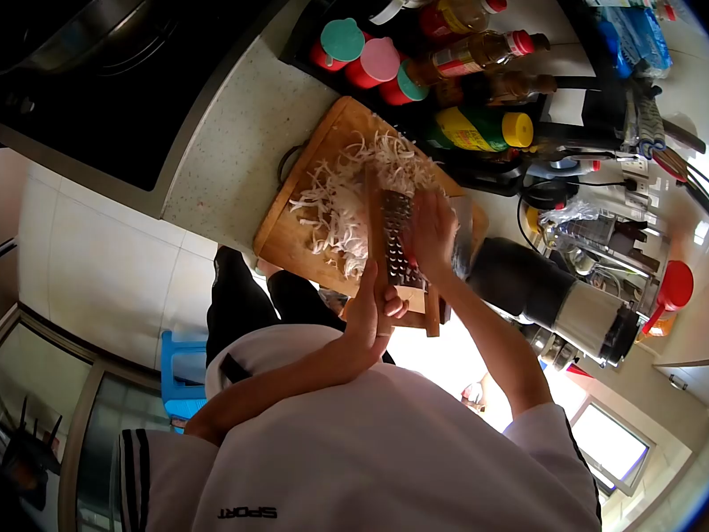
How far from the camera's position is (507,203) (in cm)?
72.9

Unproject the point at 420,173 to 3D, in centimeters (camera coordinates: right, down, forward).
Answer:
(12.9, -18.0, 49.8)

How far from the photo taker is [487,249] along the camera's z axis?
0.672 meters

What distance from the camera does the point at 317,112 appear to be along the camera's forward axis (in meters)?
0.415

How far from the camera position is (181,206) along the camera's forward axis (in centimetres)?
38.0

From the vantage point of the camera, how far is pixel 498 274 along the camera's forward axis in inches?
23.88

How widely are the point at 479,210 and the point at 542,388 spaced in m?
0.463

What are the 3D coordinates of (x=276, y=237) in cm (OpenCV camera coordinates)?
(-13.1, -4.7, 44.3)

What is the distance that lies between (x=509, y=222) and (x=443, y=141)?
43.7cm

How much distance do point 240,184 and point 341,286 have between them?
0.266 metres

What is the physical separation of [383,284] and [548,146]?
32.9 centimetres

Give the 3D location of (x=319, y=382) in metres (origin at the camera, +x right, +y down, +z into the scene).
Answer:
(-0.040, 0.132, 0.285)

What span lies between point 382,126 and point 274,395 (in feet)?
1.472

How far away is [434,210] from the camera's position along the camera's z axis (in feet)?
1.102

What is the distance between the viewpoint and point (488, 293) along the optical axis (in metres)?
0.650

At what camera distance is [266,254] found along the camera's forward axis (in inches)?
17.71

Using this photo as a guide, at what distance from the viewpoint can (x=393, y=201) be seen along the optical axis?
1.444ft
